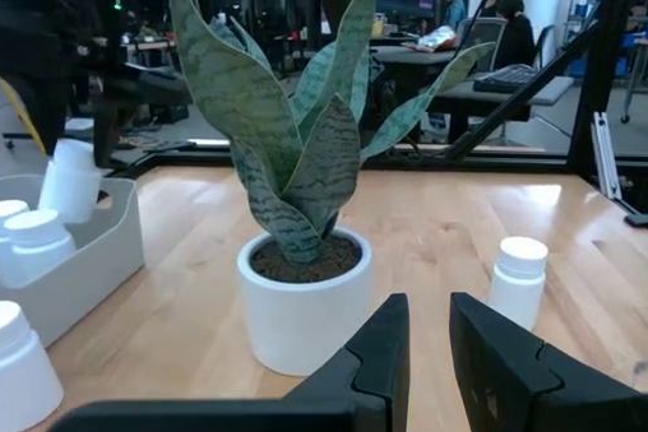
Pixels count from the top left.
(1) Reading the picture upward from its lower edge, which comes last, the bottle @ <19, 390> or the round cap @ <524, 252>?
Solution: the round cap
(2) If a wiper moved leftward across the whole photo, which would it pass later, the bottle @ <19, 390> or the round cap @ <524, 252>?
Solution: the bottle
(3) Using top-left origin pixel coordinates, which of the white cap @ <3, 325> or the bottle @ <19, 390> has the minimum vertical coordinate?
Solution: the white cap
(4) Which should a helper touch first if told to work through the objects from left to right in this photo, the round cap @ <524, 252> or the bottle @ <19, 390>?
Solution: the bottle
(5) Would turning the camera left reduce the error in centring the white cap @ <3, 325>?
Solution: yes
